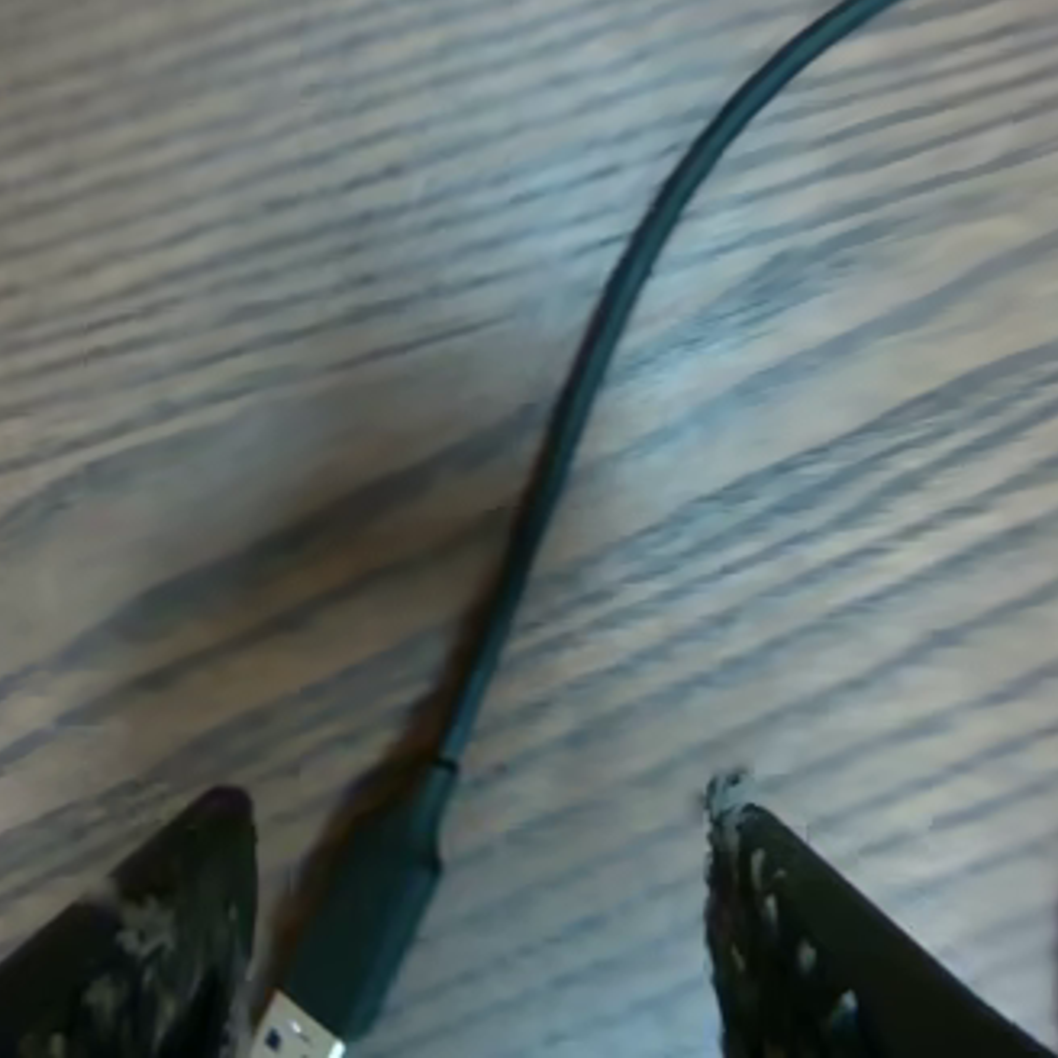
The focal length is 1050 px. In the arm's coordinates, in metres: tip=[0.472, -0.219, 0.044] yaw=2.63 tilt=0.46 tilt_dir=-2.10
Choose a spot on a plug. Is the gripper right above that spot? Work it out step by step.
Plug: at (372, 914)
Spot straight below the gripper: (490, 725)
Gap right in the image ≈ -0.015 m
Gap up in the image ≈ -0.023 m
Image right, in the arm's axes = (cos(yaw), sin(yaw)) = (cos(2.63), sin(2.63)) = (-0.872, 0.490)
Image up, in the arm's axes = (-sin(yaw), cos(yaw)) = (-0.490, -0.872)
Move = gap right × image right + gap up × image up = -0.015 × (-0.872, 0.490) + (-0.023) × (-0.490, -0.872) = (0.024, 0.013) m
Target = tip + move = (0.472, -0.219) + (0.024, 0.013) = (0.496, -0.206) m
Distance to move = √(0.024² + 0.013²) = 0.027 m
Lined up (within 0.02 m)? 0.027 ≥ 0.02, so no
